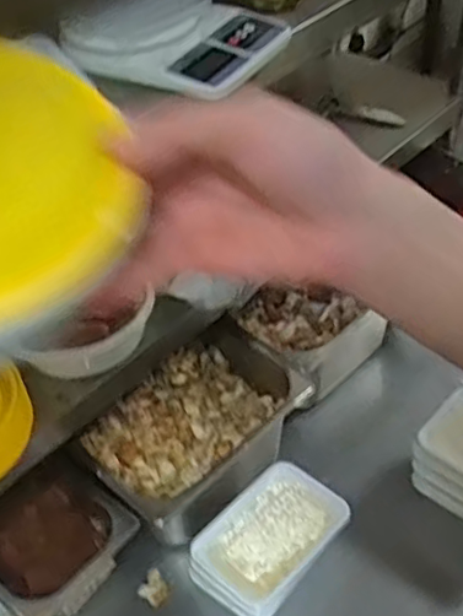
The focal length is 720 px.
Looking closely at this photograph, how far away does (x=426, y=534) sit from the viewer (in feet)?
3.27

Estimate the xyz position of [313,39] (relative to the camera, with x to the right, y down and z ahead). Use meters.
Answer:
(0.142, -0.461, 1.271)

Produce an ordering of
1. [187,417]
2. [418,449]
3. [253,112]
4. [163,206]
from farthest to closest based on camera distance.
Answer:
[187,417] → [418,449] → [163,206] → [253,112]

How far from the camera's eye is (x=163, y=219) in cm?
35.2

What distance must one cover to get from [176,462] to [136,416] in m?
0.08

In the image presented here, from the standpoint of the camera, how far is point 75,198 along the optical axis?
29.2 cm

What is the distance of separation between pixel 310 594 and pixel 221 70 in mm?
565

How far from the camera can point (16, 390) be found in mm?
712

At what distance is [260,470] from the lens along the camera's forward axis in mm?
865

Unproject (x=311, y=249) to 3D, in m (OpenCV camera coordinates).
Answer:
(0.036, -0.026, 0.322)

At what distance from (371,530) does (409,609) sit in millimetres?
250

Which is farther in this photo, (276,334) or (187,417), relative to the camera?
(276,334)

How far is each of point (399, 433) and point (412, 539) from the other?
15.5 cm

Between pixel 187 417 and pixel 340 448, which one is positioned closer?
pixel 187 417

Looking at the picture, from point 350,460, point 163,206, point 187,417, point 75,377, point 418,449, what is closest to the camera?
point 163,206

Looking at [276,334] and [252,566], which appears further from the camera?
[276,334]

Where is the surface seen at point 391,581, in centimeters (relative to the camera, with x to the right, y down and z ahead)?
(18.2, 31.1, 79.2)

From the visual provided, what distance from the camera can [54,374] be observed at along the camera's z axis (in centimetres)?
76.3

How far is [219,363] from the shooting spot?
0.95m

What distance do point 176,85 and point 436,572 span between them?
2.426 feet

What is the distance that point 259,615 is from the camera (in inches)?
29.51

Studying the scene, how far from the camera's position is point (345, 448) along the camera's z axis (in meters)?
1.03

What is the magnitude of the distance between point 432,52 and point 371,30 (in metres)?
0.28
